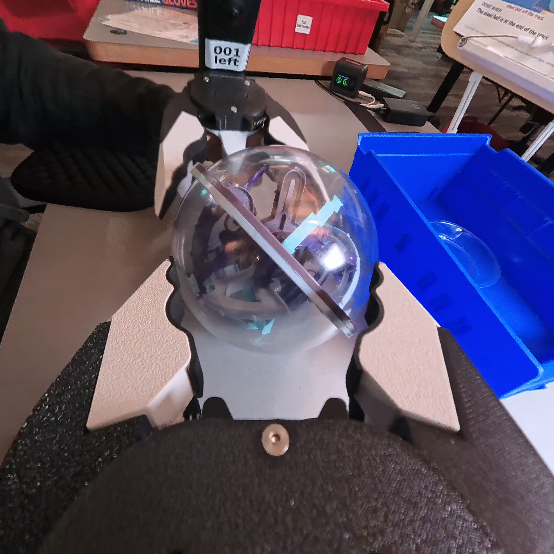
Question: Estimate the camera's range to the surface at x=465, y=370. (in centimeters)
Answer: Approximately 6.8 centimetres.

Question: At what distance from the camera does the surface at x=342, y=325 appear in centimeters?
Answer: Looks like 10.8 centimetres.

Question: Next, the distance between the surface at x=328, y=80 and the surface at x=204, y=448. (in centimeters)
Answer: The distance is about 85.3 centimetres.

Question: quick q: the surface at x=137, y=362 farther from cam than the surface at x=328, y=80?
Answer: no

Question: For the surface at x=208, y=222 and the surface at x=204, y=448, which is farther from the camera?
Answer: The surface at x=208, y=222 lies farther out.

